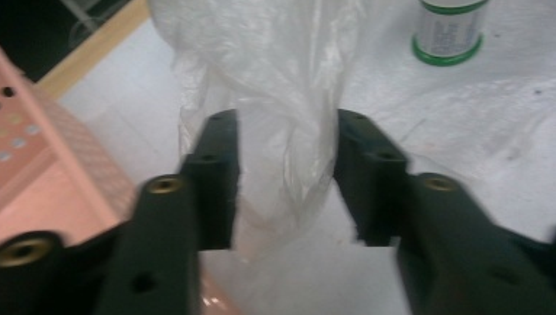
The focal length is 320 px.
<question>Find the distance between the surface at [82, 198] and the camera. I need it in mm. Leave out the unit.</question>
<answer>228</answer>
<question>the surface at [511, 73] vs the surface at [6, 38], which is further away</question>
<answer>surface at [6, 38]</answer>
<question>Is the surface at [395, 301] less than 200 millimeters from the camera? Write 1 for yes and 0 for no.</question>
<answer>1</answer>
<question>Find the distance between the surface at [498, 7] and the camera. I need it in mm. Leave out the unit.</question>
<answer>202</answer>
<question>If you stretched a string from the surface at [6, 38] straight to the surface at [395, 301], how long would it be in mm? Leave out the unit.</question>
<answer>1756</answer>
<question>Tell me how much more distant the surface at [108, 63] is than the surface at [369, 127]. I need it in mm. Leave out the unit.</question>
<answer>205</answer>
